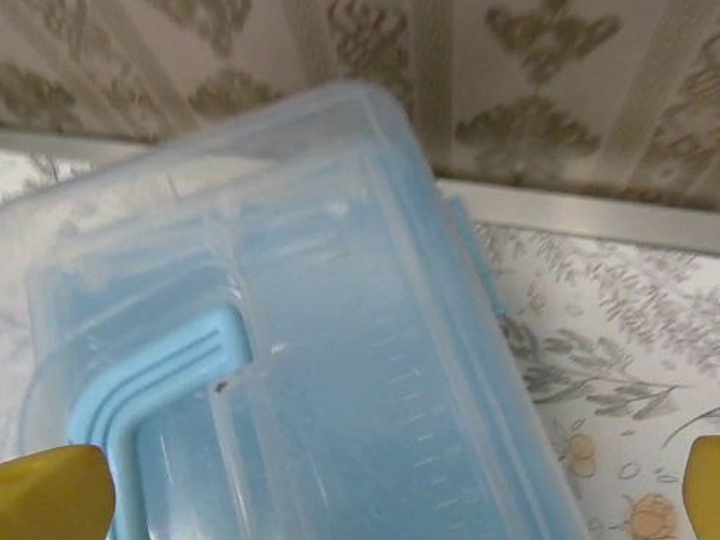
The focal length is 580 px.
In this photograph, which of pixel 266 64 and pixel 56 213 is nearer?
pixel 56 213

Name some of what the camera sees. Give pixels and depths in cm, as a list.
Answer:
- darker blue handle (136, 486): 15.3 cm

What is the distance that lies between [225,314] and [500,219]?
176 mm

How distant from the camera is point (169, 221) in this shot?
169mm

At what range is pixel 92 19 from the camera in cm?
25.6

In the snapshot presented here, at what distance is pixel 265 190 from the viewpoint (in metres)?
0.170

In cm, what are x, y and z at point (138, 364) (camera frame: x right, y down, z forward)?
(-5.9, 2.5, 15.7)

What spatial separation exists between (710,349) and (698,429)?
3.7cm

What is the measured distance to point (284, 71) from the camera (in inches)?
10.39

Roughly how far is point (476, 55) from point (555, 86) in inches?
1.45

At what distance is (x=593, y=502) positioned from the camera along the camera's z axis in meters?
0.240

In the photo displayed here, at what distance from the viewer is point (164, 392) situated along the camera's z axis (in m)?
0.156

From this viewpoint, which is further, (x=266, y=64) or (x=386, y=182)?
(x=266, y=64)

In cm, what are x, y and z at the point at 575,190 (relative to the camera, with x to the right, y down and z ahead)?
(11.8, -4.4, 30.7)

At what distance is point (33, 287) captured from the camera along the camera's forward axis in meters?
0.167

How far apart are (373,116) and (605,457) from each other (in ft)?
0.586

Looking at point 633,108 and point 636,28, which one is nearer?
point 636,28

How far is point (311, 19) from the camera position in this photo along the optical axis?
0.748ft
